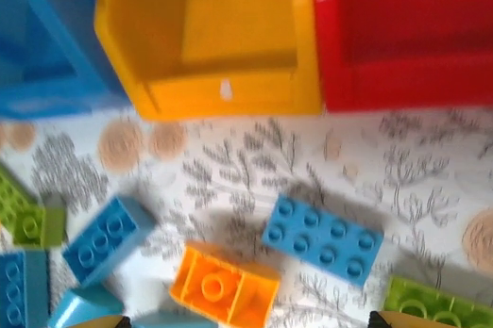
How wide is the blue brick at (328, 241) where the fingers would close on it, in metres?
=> ~0.030 metres
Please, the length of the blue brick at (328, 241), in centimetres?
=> ~6.2 centimetres
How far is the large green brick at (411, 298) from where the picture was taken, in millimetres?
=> ~191 millimetres
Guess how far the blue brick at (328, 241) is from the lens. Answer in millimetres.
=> ~208 millimetres
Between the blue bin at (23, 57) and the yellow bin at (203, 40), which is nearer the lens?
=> the yellow bin
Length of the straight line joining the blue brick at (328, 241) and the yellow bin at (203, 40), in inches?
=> ~6.6 inches
